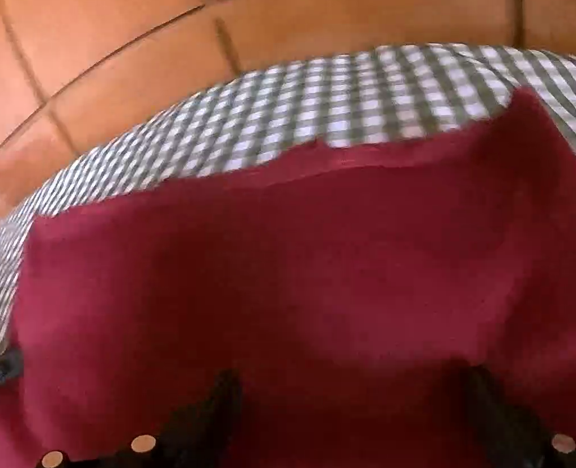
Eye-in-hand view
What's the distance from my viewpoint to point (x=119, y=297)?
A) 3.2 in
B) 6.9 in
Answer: B
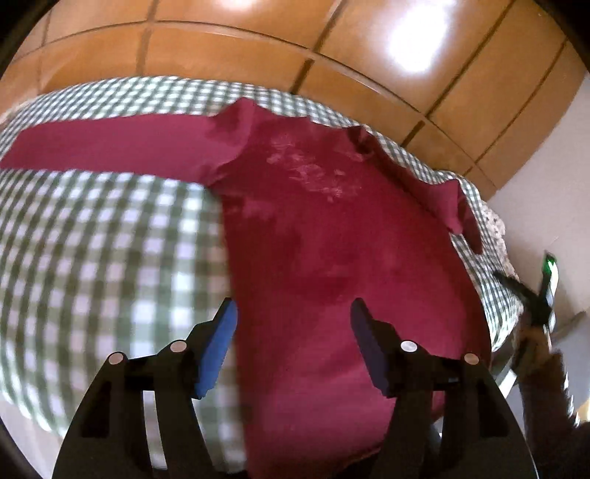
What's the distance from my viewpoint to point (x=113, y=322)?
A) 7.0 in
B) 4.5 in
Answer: B
